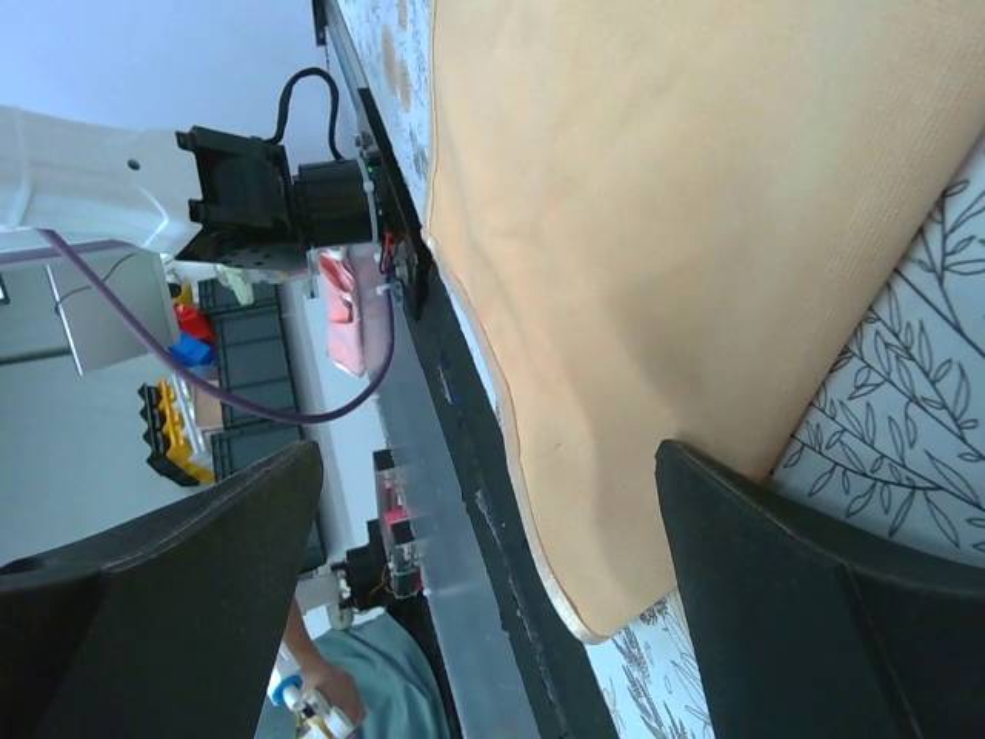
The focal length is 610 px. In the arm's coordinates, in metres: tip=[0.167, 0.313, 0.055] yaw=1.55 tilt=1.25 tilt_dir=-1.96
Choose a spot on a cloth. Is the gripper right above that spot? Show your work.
Cloth: pixel (679, 196)
Going straight down, the gripper lands at: (638, 421)
Gap right in the image ≈ 0.005 m
Gap up in the image ≈ 0.061 m
Image right, in the arm's axes = (cos(yaw), sin(yaw)) = (cos(1.55), sin(1.55)) = (0.021, 1.000)
Image up, in the arm's axes = (-sin(yaw), cos(yaw)) = (-1.000, 0.021)
Move = gap right * image right + gap up * image up = 0.005 * (0.021, 1.000) + 0.061 * (-1.000, 0.021) = (-0.061, 0.006) m
New position = tip + move = (0.167, 0.313) + (-0.061, 0.006) = (0.106, 0.319) m
Distance to move = sqrt((-0.061)^2 + 0.006^2) = 0.061 m
Lined up (within 0.02 m)? 0.061 >= 0.02, so no
